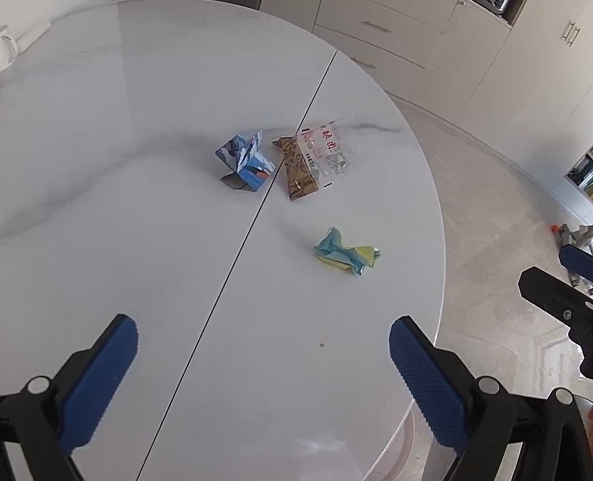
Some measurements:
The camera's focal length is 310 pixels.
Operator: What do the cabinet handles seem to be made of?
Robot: Metal
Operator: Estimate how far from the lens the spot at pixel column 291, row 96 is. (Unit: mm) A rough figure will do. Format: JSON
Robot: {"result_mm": 474}
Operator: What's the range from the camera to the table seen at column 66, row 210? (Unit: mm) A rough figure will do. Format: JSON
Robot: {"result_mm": 282}
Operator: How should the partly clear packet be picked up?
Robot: Pinch it gently by an edge
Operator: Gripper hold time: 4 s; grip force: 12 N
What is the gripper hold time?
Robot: 4 s
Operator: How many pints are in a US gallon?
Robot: 8 pints
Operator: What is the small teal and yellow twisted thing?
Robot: A candy wrapper
